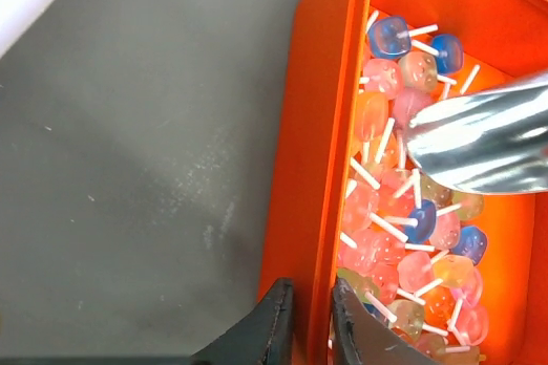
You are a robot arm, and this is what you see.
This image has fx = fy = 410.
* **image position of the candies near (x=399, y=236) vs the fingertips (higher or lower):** higher
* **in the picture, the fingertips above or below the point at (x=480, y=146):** below
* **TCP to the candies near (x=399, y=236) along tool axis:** 48 mm
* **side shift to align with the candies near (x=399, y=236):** 42 mm to the right
